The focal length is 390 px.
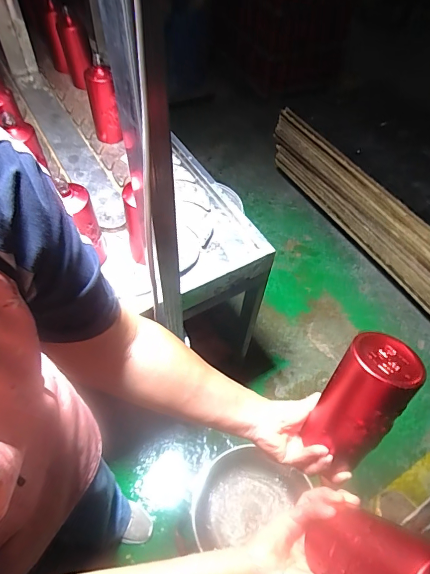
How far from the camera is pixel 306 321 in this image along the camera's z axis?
61.67 inches

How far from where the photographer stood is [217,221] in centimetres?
95.9

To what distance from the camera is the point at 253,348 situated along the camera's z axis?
152.1cm

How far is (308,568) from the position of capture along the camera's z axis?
0.403 metres

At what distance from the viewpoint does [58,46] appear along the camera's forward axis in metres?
1.197

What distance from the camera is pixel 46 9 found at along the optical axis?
1141 millimetres

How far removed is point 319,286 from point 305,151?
59.0 cm

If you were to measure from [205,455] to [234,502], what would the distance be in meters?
0.199

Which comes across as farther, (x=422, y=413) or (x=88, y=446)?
(x=422, y=413)

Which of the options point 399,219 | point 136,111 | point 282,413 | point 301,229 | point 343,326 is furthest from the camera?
point 301,229

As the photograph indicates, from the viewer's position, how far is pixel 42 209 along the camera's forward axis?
0.862 feet

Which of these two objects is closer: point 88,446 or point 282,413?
point 282,413

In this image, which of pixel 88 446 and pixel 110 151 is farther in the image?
pixel 110 151

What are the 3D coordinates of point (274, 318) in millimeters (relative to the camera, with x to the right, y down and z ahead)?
(240, 125, 1574)

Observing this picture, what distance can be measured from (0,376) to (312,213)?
1.776 metres

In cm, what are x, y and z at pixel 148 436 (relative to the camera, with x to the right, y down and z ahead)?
(-21.9, 49.3, 128.9)

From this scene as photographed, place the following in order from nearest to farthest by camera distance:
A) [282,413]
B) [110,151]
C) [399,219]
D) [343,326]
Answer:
[282,413] < [110,151] < [399,219] < [343,326]

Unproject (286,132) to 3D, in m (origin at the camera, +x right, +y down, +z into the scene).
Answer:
(0.318, -0.689, 1.741)

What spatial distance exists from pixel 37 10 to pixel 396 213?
1356 mm

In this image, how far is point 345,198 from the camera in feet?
5.339

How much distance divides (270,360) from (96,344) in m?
1.164

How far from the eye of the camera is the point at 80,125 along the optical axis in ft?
3.631

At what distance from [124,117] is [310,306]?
1295 millimetres
